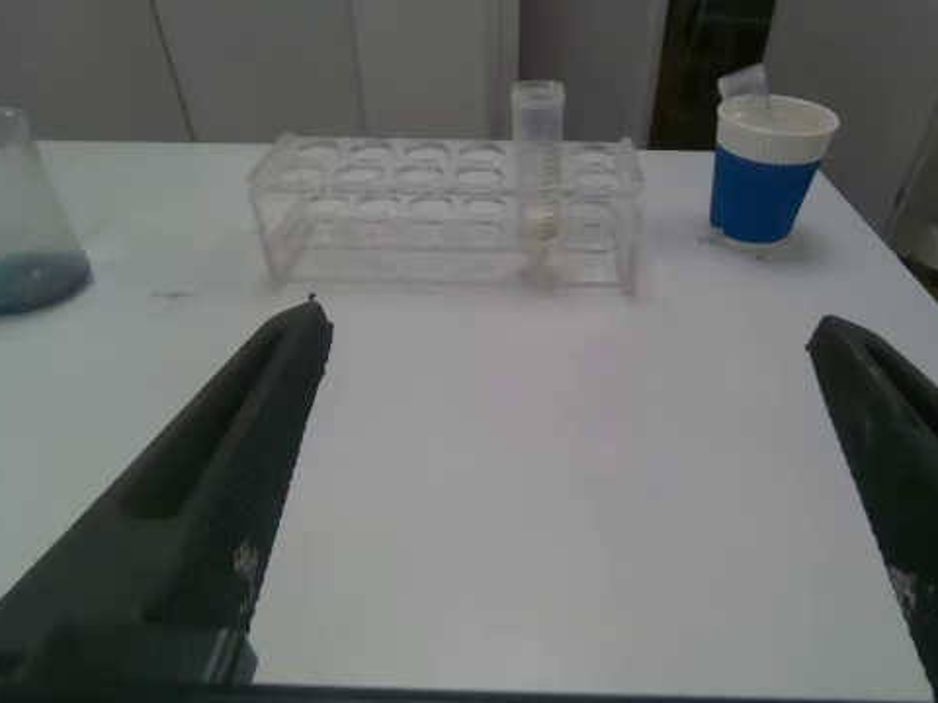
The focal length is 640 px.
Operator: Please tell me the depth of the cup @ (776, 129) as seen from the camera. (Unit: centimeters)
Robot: The camera is 43.3cm from the cup @ (776, 129).
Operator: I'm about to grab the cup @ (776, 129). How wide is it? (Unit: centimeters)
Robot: I'd say 6.4cm.
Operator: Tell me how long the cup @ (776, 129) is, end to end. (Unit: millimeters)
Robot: It measures roughly 101mm.
